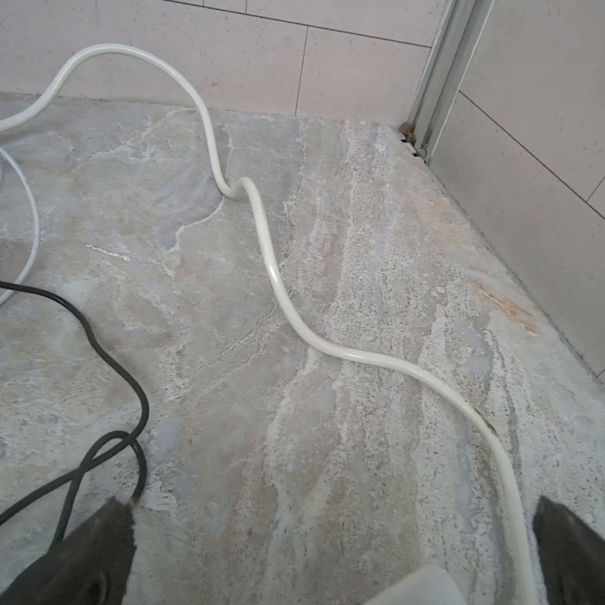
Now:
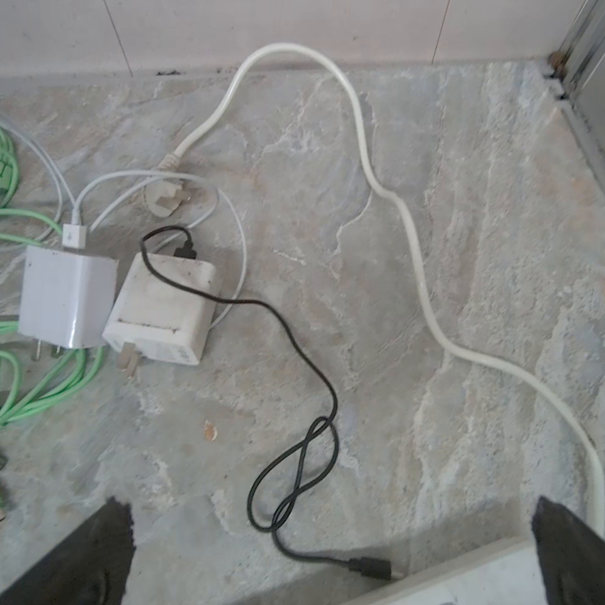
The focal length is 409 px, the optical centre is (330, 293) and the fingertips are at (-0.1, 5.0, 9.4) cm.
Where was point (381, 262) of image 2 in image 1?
[230, 260]
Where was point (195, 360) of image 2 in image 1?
out of view
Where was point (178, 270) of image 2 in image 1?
out of view
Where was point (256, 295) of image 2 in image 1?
[46, 288]
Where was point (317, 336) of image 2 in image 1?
[133, 336]
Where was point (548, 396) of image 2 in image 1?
[441, 390]
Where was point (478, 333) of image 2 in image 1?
[348, 331]
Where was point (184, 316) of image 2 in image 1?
out of view
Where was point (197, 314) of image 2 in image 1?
out of view
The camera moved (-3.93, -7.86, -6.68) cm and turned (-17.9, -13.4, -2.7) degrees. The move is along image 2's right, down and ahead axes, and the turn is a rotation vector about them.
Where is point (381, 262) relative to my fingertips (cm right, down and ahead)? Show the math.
Match in image 1: (230, 260)
Lens distortion: small
Corrected for the turn = (230, 260) rotated by (17.9, 13.4, 2.7) degrees = (329, 123)
Disparity in y = 123 - 262 = -139 px
Pixels from centre = 123 - 293 = -170 px
Depth = (focal length * move down - pixels from centre * move ahead) / disparity = (409 * (-7.86) - (-170) * (-6.68)) / (-139) = (-3214.74 - 1135.6) / (-139) = -4350.34 / (-139) = 31.3 cm
Right of the camera ≈ 3.9 cm
Down from the camera ≈ -2.2 cm
From the fingertips = (right, down, depth) - fingertips = (3.9, -2.2, 31.3) - (-0.1, 5.0, 9.4) = (4.0, -7.2, 21.9) cm
Would closing now pinch that exact spot? no
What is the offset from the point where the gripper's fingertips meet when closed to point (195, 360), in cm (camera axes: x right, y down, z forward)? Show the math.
Match in image 1: out of view, so can't triangulate
Depth ≈ 26.0 cm
Right of the camera ≈ -8.5 cm
Down from the camera ≈ 4.0 cm
From the fingertips = (right, down, depth) - fingertips = (-8.5, 4.0, 26.0) - (-0.1, 5.0, 9.4) = (-8.4, -1.0, 16.6) cm
Would closing now pinch that exact spot? no
